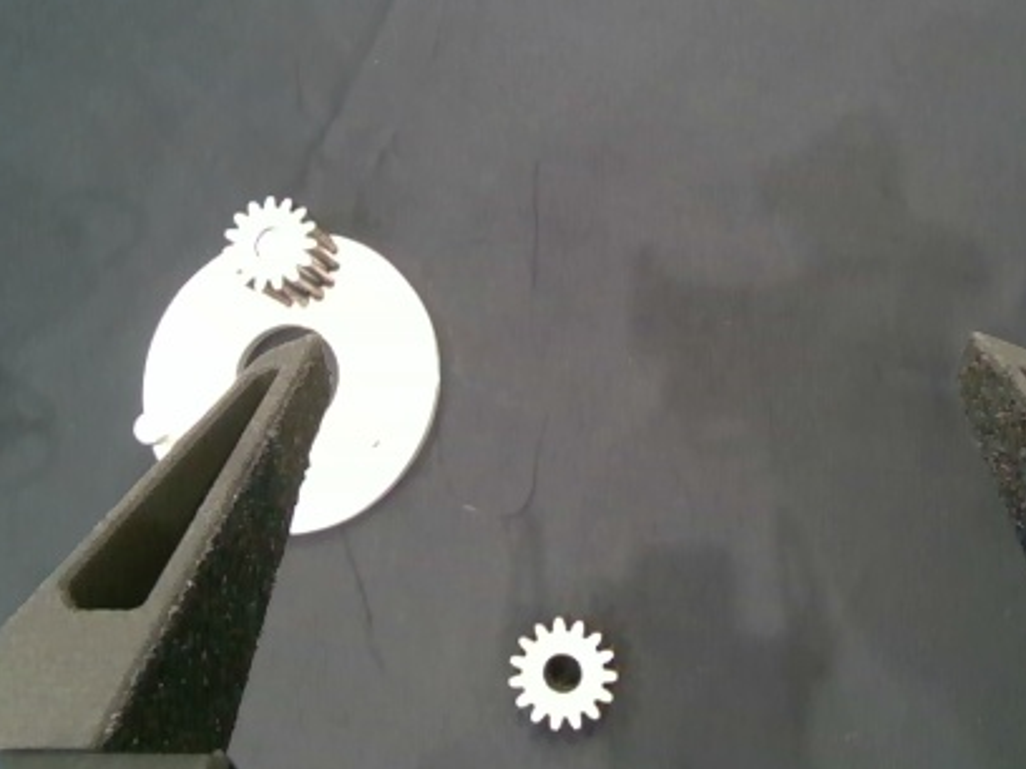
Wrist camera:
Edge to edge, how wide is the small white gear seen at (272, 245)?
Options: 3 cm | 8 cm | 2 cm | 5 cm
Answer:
5 cm
